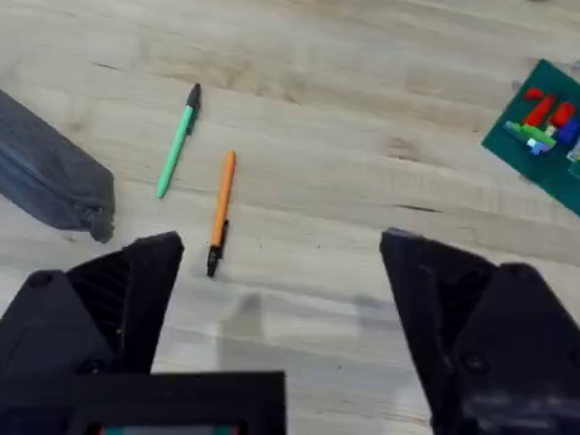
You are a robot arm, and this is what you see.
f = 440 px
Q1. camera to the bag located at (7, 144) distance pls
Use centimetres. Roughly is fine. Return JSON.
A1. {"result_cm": 39}

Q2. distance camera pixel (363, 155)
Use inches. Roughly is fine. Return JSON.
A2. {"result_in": 21}

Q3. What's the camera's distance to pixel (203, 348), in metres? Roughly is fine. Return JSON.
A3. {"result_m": 0.46}

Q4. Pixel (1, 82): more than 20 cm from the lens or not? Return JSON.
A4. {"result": true}

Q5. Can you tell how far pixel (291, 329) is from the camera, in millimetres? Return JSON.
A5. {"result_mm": 470}

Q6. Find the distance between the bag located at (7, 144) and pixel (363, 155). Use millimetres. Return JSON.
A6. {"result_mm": 368}

